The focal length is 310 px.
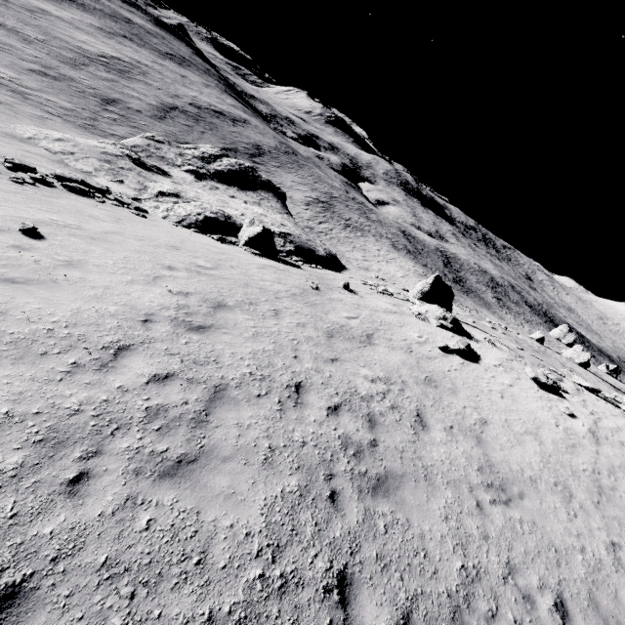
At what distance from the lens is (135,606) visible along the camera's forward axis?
357 centimetres

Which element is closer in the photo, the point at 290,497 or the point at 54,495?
the point at 54,495

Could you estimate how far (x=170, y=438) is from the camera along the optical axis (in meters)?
5.40

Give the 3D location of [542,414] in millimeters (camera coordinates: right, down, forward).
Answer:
(9245, 4102, 12562)

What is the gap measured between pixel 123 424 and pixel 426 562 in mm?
5910

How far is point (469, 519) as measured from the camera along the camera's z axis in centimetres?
705

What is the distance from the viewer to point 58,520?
3840 mm

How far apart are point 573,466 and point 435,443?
5.71 meters

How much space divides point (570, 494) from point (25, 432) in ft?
43.5

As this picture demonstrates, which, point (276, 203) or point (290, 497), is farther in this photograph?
point (276, 203)

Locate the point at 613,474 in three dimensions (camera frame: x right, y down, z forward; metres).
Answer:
(10.46, 5.61, 10.85)

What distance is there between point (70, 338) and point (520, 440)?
13320mm

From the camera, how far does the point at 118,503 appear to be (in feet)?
14.0

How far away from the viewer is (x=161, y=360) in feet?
22.3

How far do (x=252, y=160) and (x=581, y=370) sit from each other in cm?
6479

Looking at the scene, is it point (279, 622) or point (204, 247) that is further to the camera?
point (204, 247)

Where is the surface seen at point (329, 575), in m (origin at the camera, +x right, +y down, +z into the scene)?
(0.26, 4.02, 4.78)

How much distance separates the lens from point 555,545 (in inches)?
296

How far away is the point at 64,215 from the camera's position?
39.1ft

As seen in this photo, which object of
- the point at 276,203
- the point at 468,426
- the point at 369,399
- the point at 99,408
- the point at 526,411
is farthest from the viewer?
the point at 276,203

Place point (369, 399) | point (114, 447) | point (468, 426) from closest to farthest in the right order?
1. point (114, 447)
2. point (369, 399)
3. point (468, 426)

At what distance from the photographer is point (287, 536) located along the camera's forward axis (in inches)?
195

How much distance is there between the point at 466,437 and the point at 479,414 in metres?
1.99
